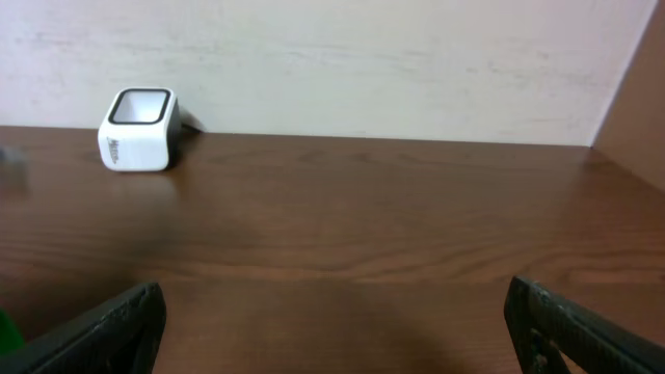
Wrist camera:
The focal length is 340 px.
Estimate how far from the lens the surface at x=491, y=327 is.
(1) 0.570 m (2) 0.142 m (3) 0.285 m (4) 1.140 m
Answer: (3) 0.285 m
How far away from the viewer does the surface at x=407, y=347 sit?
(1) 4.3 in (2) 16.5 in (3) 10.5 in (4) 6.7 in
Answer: (3) 10.5 in
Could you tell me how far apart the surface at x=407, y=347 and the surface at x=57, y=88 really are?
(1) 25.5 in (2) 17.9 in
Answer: (1) 25.5 in
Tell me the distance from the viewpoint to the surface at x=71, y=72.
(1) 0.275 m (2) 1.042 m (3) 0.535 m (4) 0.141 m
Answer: (3) 0.535 m
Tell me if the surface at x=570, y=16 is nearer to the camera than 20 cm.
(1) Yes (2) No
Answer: (2) No
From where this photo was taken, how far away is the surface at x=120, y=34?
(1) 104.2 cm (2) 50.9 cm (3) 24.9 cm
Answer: (2) 50.9 cm
